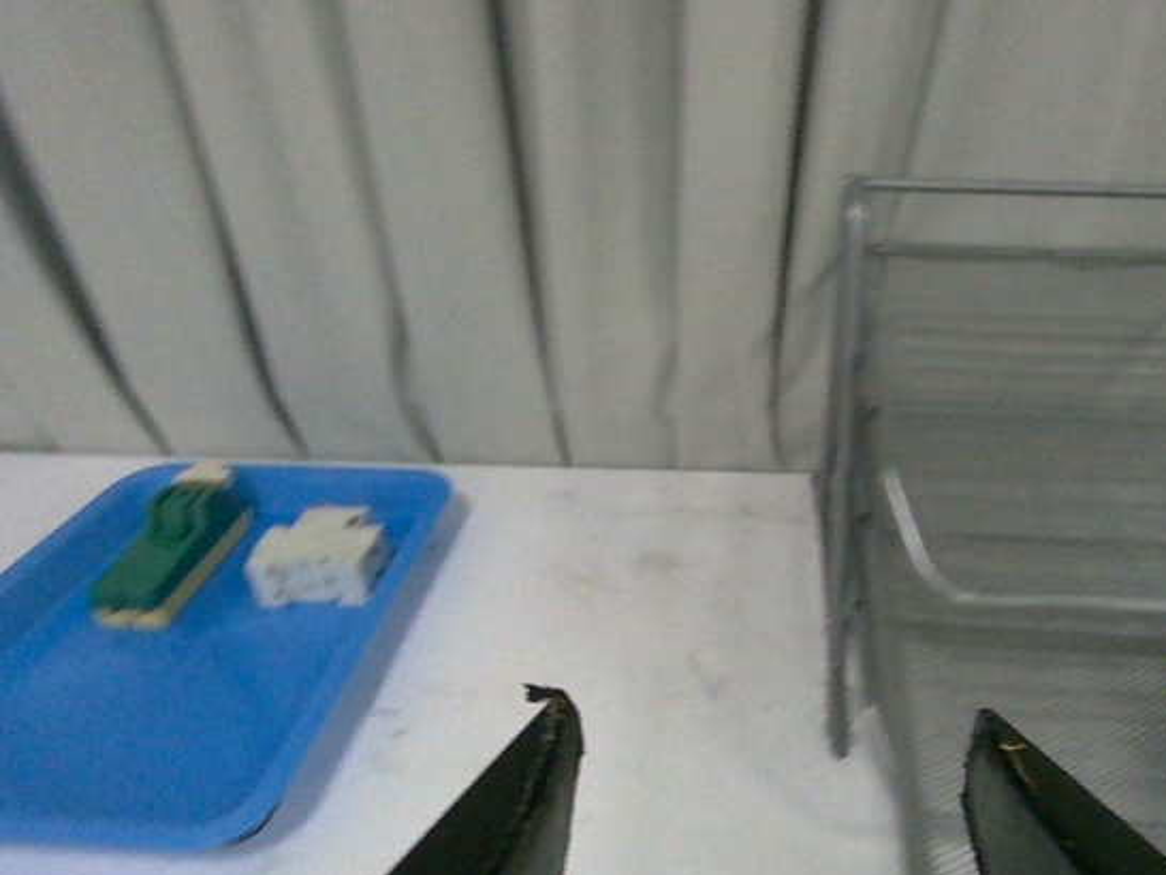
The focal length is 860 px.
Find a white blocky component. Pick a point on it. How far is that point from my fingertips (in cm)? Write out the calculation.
Where the fingertips would meet: pixel (757, 704), depth ≈ 10.2 cm
White blocky component: pixel (329, 555), depth ≈ 54.5 cm
Ahead = object depth - fingertip depth = 54.5 - 10.2 = 44.3 cm
Right of the fingertips ≈ -23.5 cm
Down from the fingertips ≈ -0.1 cm
Total distance = sqrt(ahead^2 + right^2 + down^2) = sqrt(44.3^2 + (-23.5)^2 + (-0.1)^2) = 50.1 cm
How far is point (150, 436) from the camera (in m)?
0.698
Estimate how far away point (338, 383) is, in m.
0.653
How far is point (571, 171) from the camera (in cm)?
53.8
